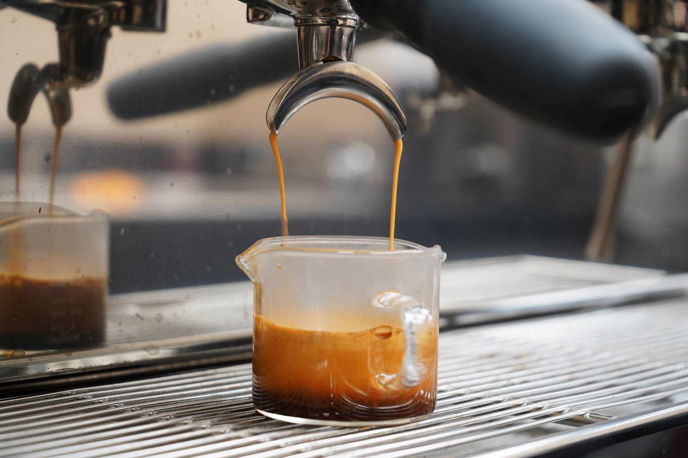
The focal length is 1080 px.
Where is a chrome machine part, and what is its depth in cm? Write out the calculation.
Position in the image: (338, 87)
Edges: (277, 91), (398, 101)
Size in pixels = √((398 - 277)² + (101 - 91)²) = 121 px
Real size ≈ 3.9 cm
Depth = focal length × real size / size in pixels = 1080 × 3.9 / 121 = 34.8 cm
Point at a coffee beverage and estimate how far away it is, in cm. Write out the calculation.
Position in the image: (338, 373)
Edges: (253, 367), (436, 378)
Size in pixels = √((436 - 253)² + (378 - 367)²) = 183 px
Real size ≈ 5.8 cm
Depth = focal length × real size / size in pixels = 1080 × 5.8 / 183 = 34.2 cm
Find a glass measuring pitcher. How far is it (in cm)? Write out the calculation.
Position in the image: (344, 329)
Edges: (251, 246), (433, 407)
Size in pixels = √((433 - 251)² + (407 - 246)²) = 243 px
Real size ≈ 7.8 cm
Depth = focal length × real size / size in pixels = 1080 × 7.8 / 243 = 34.7 cm
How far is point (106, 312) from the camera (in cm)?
41.3
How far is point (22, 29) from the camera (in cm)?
38.1
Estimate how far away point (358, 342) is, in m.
0.342
